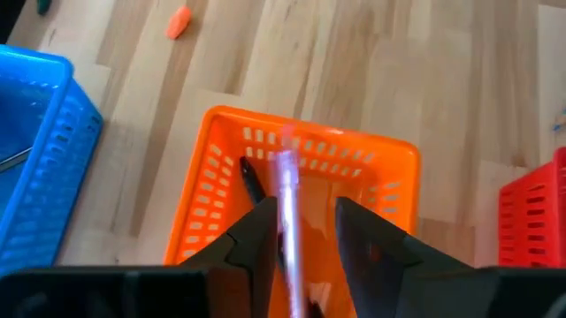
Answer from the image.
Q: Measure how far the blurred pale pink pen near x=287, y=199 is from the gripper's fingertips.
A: 0.062 m
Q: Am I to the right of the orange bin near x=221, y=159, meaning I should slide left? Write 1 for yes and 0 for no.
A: 1
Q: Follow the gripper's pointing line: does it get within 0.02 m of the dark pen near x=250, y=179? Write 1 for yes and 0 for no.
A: 0
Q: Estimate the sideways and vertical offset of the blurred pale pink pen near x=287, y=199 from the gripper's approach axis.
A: left: 0.009 m and down: 0.024 m
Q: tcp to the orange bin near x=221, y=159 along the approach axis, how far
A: 0.061 m
